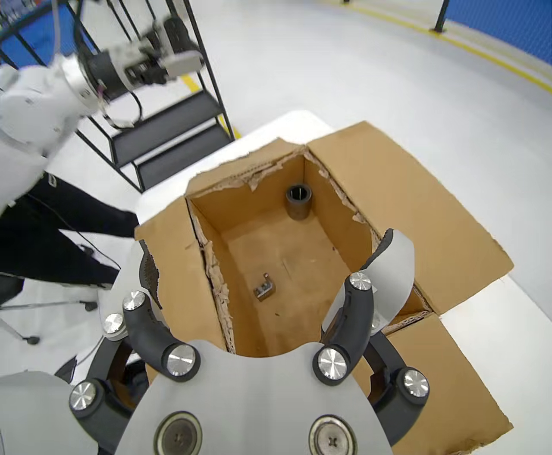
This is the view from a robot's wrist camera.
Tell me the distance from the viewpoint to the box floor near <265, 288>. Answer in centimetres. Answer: 39.7 cm
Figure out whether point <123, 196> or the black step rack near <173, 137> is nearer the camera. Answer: the black step rack near <173, 137>
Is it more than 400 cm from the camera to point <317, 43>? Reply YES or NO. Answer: NO
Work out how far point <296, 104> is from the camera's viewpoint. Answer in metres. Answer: 1.761 m
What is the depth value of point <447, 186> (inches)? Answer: 45.7 in
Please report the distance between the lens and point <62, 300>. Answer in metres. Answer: 1.196 m
